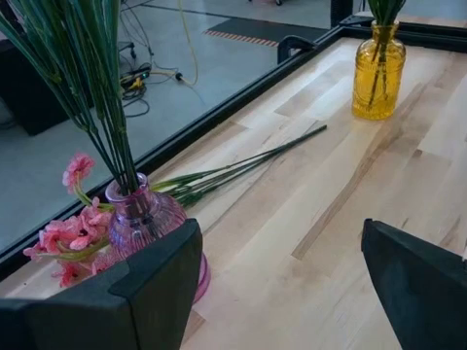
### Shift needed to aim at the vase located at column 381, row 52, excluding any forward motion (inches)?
6.1 inches to the right, 2.8 inches up

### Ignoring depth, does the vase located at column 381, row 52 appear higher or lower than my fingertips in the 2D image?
higher

